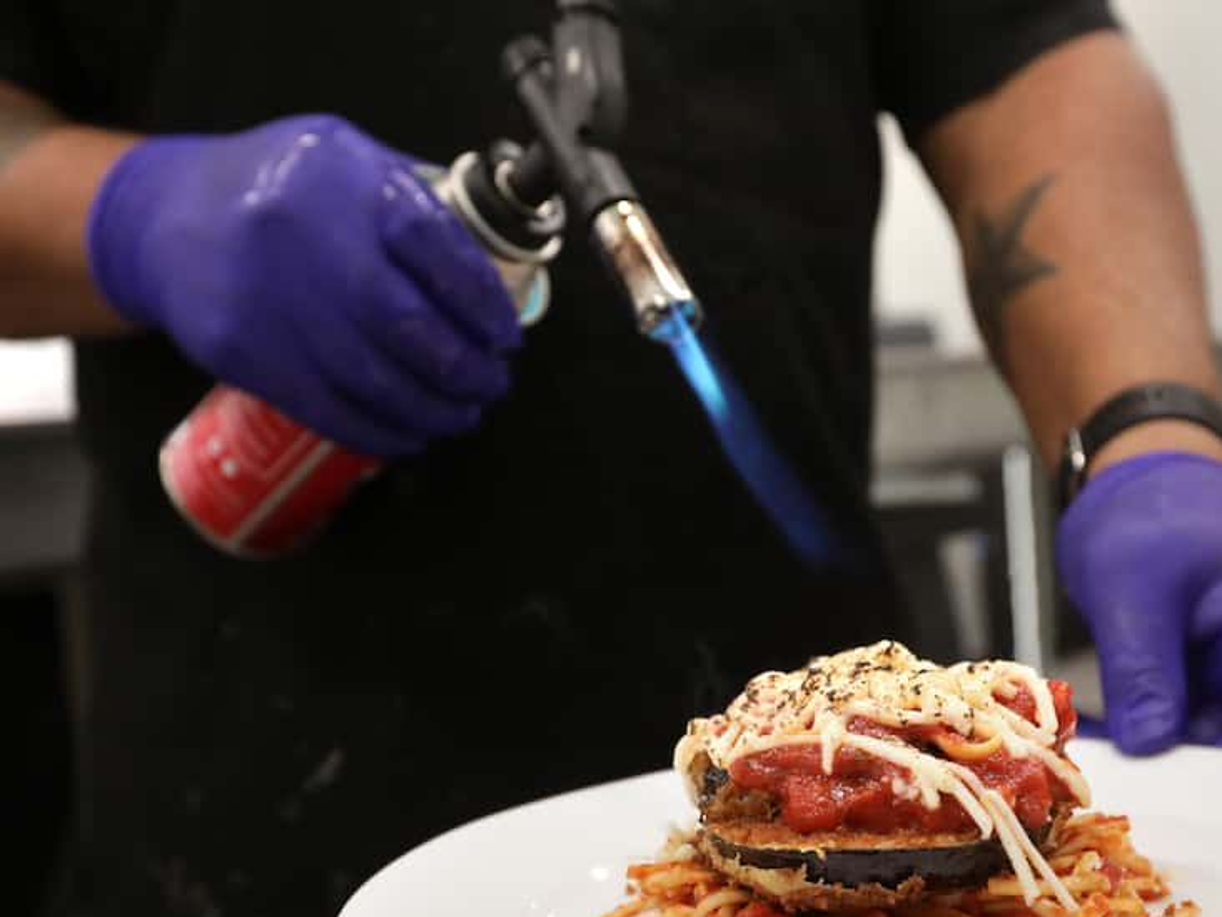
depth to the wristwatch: 936 mm
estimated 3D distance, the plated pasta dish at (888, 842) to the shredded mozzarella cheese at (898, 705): 39 mm
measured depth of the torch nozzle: 744 mm
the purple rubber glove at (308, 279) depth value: 876 mm
